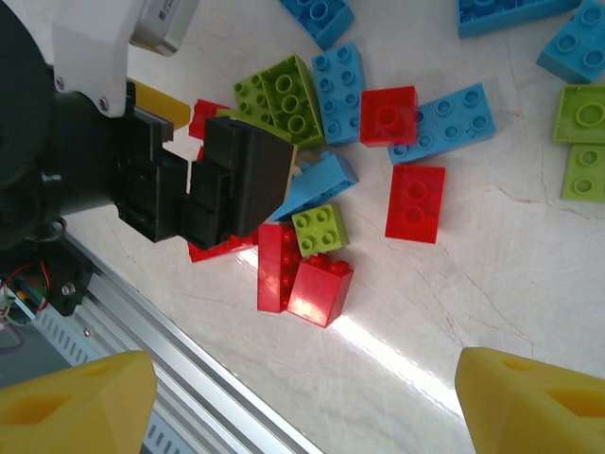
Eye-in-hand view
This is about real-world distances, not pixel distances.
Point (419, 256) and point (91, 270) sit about 0.331 metres from each other.
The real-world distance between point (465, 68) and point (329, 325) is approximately 0.203 metres.
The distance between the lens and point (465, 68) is 0.240 metres.
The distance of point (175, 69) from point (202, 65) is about 0.031 metres.
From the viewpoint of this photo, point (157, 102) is 0.259 metres away.
